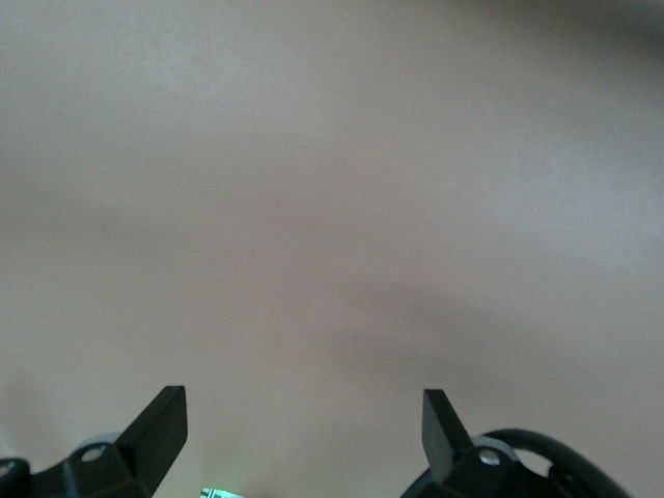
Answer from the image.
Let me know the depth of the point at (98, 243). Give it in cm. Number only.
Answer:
56.8
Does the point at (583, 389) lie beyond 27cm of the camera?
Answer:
Yes.
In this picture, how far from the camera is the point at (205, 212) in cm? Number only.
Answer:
56.2
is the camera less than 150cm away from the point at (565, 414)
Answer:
Yes.
